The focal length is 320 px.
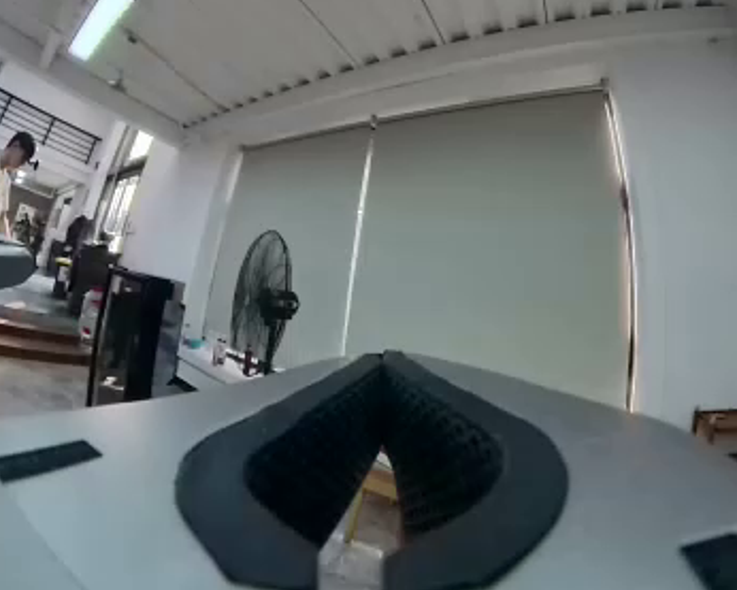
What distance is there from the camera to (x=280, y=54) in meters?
2.058

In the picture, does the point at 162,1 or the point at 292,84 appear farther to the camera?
the point at 292,84

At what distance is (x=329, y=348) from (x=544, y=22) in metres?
2.734

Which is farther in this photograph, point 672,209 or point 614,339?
point 614,339

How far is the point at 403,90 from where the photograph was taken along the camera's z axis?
204.8 centimetres

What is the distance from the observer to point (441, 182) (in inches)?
80.89

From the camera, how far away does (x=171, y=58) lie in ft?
7.069

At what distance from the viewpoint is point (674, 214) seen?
1205mm

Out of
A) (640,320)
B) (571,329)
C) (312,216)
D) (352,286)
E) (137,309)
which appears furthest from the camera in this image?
(312,216)

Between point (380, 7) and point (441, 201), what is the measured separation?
1374mm

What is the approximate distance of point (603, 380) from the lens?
156.2 centimetres

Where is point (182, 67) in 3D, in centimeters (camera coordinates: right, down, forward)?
(-182.9, -199.6, 228.8)

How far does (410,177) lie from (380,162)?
0.998 feet

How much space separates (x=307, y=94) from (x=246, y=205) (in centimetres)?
128.2

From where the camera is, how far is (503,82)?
167.4 cm

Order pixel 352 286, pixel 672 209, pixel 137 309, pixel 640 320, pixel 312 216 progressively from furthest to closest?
pixel 312 216 → pixel 352 286 → pixel 137 309 → pixel 640 320 → pixel 672 209

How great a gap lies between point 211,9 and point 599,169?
286.5cm

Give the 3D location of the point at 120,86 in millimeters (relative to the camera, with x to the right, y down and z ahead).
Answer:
(-2899, -2110, 2630)

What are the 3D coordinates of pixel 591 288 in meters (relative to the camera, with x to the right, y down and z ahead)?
(1.227, 0.028, 1.600)

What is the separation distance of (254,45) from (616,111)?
2.697m

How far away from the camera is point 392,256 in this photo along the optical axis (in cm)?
222.0

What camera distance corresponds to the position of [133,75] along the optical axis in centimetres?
243.7

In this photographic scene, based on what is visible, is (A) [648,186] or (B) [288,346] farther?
(B) [288,346]
